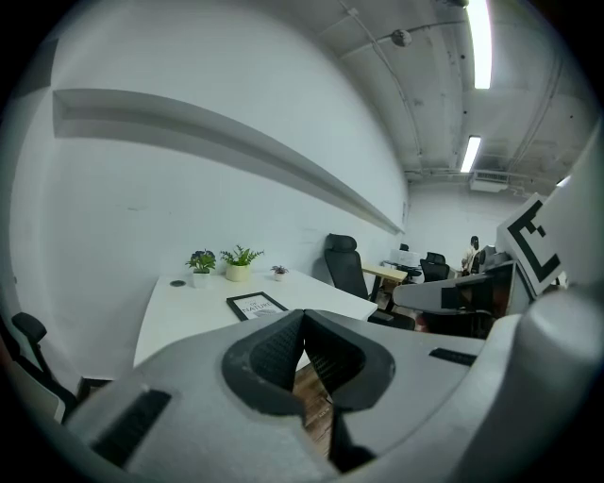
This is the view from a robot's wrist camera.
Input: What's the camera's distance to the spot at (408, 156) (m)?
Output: 2.594
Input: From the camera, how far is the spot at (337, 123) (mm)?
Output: 949
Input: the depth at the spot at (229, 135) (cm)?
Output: 58.0
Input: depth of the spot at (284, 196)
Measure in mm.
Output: 912
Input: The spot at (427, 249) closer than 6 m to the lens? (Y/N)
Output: Y
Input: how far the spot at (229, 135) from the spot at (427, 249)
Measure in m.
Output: 5.127
